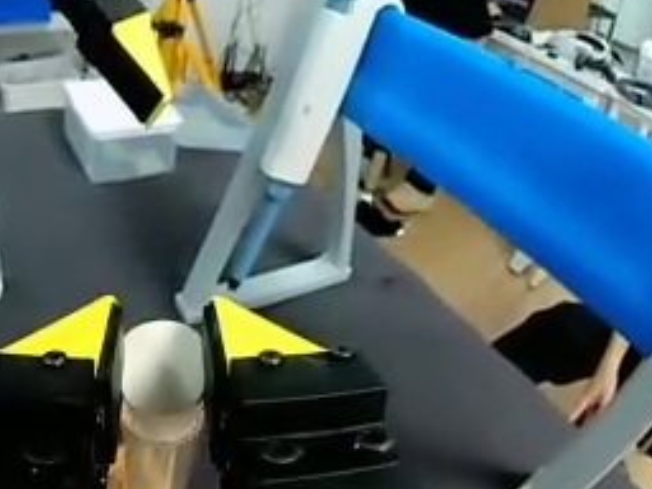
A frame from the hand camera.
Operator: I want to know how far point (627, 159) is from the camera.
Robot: 19.9 cm
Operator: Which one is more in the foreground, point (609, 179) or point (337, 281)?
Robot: point (609, 179)
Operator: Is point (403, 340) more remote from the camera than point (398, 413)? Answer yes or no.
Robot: yes
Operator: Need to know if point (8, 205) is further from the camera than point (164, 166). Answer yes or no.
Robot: no
